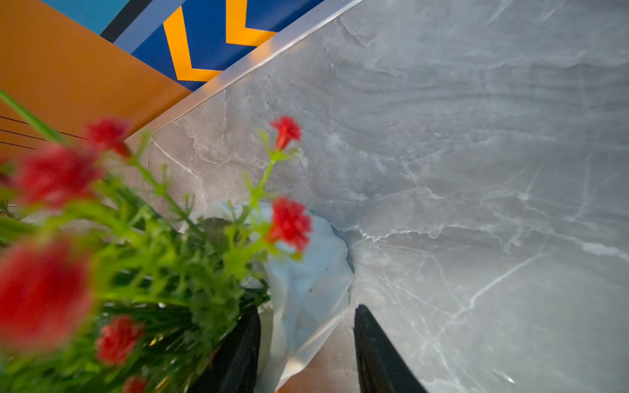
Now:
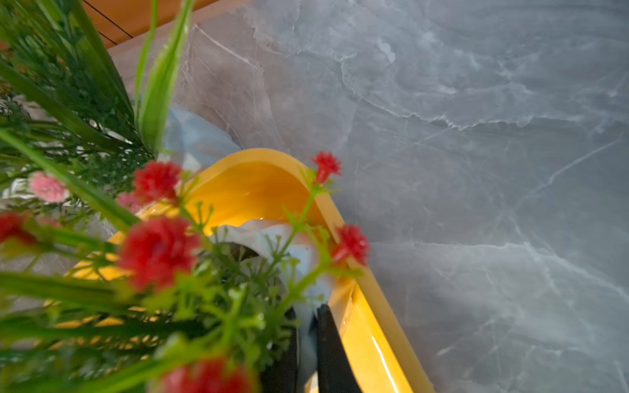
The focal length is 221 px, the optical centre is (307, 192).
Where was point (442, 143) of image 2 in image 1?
[358, 257]
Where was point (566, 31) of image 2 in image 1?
[465, 125]
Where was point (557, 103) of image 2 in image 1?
[466, 209]
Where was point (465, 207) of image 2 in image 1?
[388, 332]
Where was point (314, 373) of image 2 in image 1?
moved
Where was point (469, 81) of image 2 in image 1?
[377, 186]
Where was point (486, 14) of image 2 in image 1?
[384, 110]
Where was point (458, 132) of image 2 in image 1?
[373, 243]
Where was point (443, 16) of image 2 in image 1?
[345, 115]
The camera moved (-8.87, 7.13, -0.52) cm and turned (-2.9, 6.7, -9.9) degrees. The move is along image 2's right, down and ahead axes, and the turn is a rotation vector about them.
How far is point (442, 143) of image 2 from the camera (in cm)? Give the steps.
Match in image 1: (358, 257)
Lens distortion: small
With the camera's turn undone = (358, 257) rotated by (2.9, -6.7, 9.9) degrees = (320, 249)
Shift in x = 320 - 442 = -122 px
Pixels from centre = 320 - 307 = 13 px
Depth = (focal length * move right - pixels from centre * move ahead) / shift = (221 * (-8.87) - 13 * (-0.52)) / (-122) = (-1960.27 - (-6.76)) / (-122) = -1953.51 / (-122) = 16.0 cm
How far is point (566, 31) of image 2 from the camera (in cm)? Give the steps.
Match in image 1: (465, 125)
Lens distortion: small, but non-square pixels can throw off triangulation
Depth ~ 14.8 cm
